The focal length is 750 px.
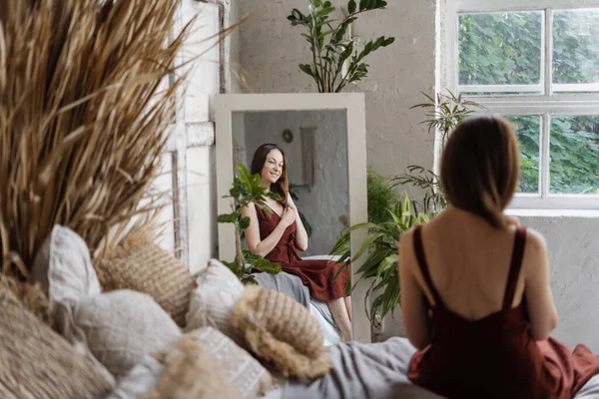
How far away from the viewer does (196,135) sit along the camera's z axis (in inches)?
137

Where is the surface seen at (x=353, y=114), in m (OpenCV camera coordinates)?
(0.27, -0.42, 3.74)

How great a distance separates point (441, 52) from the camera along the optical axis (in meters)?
4.25

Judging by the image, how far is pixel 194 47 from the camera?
3.40 metres

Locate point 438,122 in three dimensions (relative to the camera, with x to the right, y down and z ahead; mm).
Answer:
(710, -394, 3846)

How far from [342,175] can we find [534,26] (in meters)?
1.45

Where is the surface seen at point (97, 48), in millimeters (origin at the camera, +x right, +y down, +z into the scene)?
(-531, -397, 1982)

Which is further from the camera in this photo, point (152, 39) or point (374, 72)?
point (374, 72)

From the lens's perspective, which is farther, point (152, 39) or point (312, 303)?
point (312, 303)

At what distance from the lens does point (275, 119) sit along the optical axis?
376 cm

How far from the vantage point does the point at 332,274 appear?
377cm

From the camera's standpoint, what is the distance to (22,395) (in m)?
1.60

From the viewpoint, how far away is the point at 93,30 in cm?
198

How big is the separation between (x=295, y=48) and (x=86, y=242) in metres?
2.29

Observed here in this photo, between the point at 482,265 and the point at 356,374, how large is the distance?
498 millimetres

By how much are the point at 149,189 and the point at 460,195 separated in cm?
104

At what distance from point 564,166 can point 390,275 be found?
4.53ft

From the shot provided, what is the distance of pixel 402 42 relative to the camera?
4.05 m

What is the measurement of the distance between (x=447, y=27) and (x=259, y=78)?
1.10 meters

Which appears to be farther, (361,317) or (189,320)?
(361,317)

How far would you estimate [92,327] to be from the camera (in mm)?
1858
